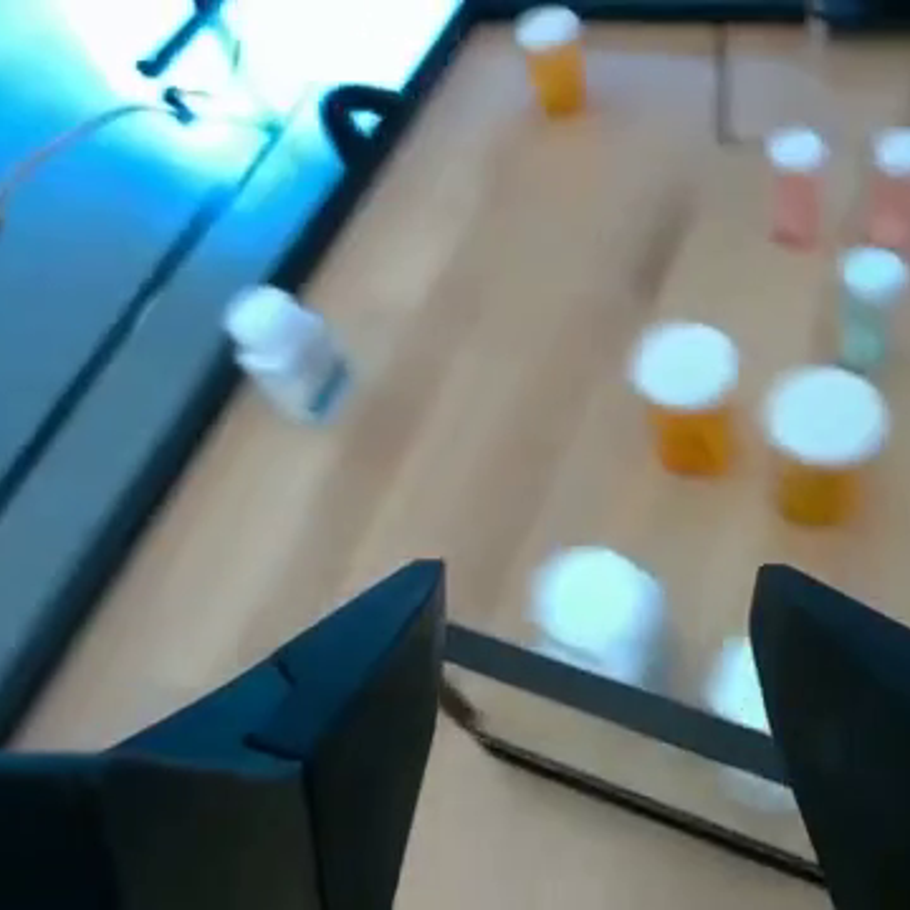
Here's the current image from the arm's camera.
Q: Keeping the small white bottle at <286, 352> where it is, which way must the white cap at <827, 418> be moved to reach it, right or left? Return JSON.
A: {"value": "left"}
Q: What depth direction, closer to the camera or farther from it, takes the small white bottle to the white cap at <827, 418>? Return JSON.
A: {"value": "closer"}
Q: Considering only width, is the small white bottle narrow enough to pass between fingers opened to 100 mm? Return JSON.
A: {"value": true}
